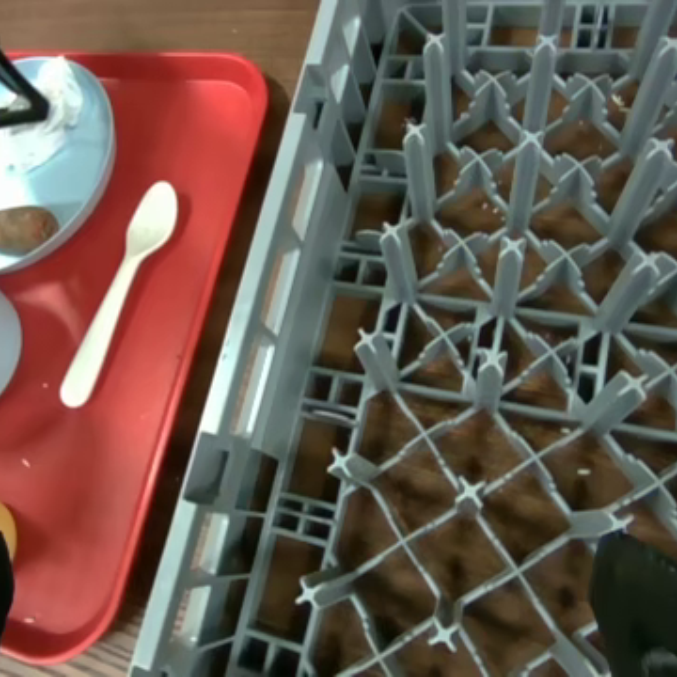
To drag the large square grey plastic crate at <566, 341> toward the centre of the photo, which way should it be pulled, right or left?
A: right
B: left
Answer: B
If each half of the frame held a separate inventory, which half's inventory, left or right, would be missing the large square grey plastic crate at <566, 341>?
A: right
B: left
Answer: B
